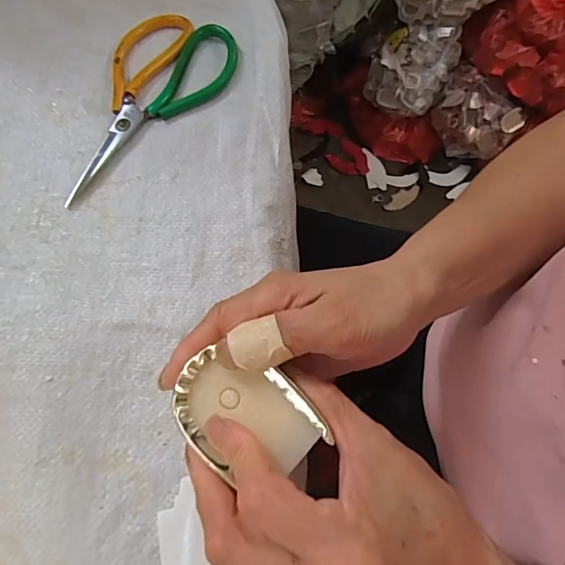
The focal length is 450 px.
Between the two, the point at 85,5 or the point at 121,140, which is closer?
the point at 121,140

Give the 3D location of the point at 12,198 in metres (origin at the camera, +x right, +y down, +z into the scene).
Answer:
(-0.207, -0.065, 0.332)

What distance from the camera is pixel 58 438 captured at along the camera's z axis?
27.8cm

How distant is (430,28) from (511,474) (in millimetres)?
978

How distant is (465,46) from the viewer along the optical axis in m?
1.009

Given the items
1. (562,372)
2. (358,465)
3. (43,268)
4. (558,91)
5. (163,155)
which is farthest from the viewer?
(558,91)

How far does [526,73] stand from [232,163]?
0.879 metres

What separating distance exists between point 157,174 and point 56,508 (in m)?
0.229

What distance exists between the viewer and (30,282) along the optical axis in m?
0.307

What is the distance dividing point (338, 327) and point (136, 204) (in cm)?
20.2

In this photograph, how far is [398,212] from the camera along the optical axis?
1.131 m

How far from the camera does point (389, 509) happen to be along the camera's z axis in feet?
0.607

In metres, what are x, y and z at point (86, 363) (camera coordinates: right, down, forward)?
(-0.127, 0.052, 0.292)

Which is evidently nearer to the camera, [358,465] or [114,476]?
[358,465]

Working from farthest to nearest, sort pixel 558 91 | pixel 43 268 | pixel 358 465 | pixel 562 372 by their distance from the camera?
pixel 558 91, pixel 43 268, pixel 562 372, pixel 358 465

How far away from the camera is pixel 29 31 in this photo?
0.385m

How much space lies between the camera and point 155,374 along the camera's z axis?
29.6 centimetres

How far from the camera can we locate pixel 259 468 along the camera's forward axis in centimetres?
18.1

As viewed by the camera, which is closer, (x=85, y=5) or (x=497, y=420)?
(x=497, y=420)

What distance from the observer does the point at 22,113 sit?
0.358 m

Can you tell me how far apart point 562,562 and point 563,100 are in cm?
100.9

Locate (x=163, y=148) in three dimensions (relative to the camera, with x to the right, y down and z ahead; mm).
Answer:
(-95, -107, 347)

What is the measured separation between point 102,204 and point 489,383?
0.944 ft
